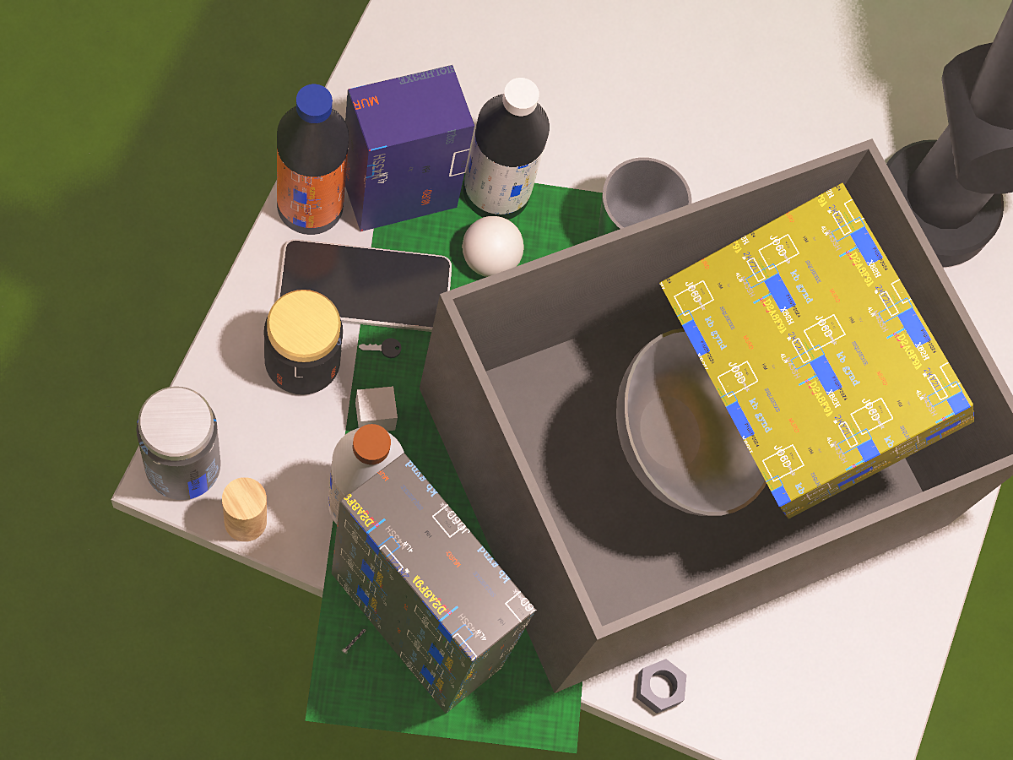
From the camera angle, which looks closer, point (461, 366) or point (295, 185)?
point (461, 366)

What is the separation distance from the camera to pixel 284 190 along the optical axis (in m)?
1.59

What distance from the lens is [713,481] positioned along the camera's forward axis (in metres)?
1.52

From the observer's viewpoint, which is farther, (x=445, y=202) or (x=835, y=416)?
(x=445, y=202)

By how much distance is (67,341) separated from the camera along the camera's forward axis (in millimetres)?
2270

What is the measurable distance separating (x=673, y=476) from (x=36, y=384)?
1.04 meters

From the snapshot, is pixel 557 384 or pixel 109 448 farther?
pixel 109 448

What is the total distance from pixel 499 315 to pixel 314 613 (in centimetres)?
80.3

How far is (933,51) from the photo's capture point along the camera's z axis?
181.1 cm

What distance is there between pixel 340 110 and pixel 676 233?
39.2 cm

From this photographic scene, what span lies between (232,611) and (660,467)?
846 millimetres

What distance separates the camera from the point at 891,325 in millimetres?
1395

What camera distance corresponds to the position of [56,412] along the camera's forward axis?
88.02 inches

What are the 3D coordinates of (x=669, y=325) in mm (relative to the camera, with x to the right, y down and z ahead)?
(153, -51, 1666)

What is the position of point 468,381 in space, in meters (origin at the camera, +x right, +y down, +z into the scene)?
(-0.031, 0.001, 1.427)

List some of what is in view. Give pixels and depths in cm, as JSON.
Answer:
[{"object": "box", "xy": [406, 147], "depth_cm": 152.9}, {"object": "block", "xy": [376, 407], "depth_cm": 157.0}]

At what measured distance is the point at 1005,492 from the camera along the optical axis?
235.4 centimetres

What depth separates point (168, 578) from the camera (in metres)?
2.18
